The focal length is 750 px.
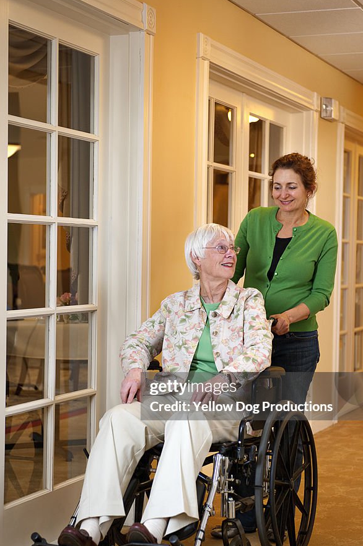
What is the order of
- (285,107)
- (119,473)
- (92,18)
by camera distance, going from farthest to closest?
(285,107) → (92,18) → (119,473)

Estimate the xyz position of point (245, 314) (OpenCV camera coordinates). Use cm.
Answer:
(22, 14, 260)

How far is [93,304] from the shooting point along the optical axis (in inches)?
121

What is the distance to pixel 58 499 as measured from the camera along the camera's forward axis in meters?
2.88

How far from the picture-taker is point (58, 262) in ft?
9.43

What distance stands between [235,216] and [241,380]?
185cm

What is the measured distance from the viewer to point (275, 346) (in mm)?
3113

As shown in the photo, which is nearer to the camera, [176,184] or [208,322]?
[208,322]

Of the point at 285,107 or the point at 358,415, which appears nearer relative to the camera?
the point at 285,107

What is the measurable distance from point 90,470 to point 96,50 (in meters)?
1.67

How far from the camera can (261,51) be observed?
4.13 m

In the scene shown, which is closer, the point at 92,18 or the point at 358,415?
the point at 92,18

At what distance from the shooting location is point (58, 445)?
2.90m

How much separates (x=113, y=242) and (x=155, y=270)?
245mm

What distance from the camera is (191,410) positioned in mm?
2385

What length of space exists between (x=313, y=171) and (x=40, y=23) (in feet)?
3.92

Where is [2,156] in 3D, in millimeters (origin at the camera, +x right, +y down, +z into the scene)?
(-605, -392, 2555)

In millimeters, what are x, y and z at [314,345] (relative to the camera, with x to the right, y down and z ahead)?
(564, 305, 3175)

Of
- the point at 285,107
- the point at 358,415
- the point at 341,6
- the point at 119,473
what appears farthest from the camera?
the point at 358,415

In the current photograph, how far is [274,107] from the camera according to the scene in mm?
4624

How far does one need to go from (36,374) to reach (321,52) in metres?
2.95

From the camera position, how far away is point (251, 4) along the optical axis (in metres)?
3.81

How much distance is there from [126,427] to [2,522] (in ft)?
2.06
